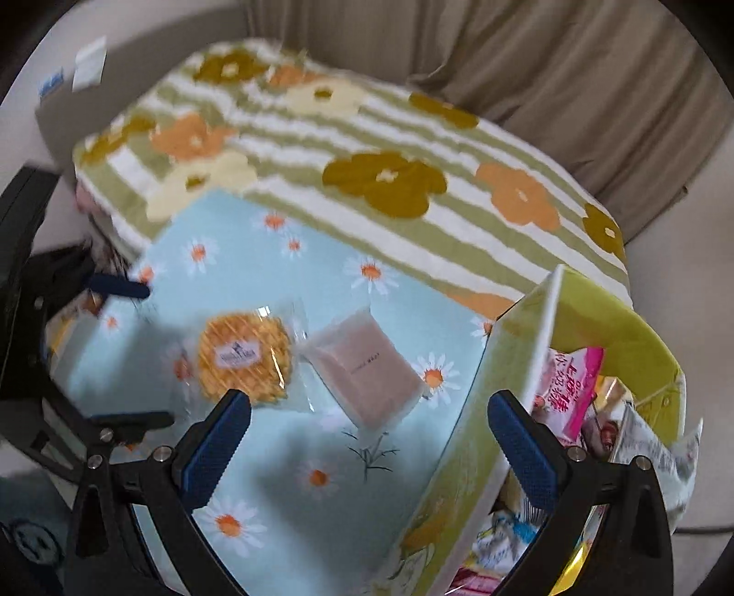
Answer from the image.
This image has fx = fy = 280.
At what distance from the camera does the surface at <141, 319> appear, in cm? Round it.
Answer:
Approx. 23 cm
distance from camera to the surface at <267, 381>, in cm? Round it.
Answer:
Approx. 21 cm
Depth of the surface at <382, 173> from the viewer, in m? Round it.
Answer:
Approx. 0.62 m
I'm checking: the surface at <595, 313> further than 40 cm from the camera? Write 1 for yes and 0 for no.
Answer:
0
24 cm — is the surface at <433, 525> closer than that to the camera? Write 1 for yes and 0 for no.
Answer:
1
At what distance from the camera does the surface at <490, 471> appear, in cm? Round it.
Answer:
Approx. 13 cm
